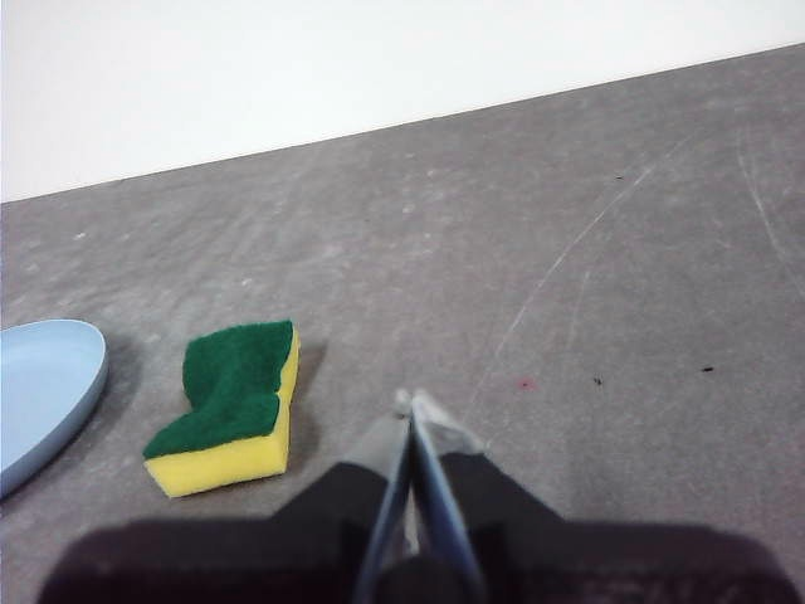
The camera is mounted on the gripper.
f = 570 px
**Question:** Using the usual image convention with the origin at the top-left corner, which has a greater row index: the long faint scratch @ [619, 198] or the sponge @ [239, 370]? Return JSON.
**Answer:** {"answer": "the sponge"}

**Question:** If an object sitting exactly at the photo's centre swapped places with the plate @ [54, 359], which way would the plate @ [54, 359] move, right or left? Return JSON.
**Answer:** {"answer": "right"}

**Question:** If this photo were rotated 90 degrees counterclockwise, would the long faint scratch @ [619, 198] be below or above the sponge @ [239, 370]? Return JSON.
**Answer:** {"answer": "above"}

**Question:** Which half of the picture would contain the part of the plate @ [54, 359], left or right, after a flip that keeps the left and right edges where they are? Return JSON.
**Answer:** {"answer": "left"}

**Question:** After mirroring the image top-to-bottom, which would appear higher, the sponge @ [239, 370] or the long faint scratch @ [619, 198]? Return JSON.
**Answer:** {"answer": "the sponge"}

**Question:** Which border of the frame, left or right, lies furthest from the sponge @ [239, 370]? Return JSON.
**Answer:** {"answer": "right"}

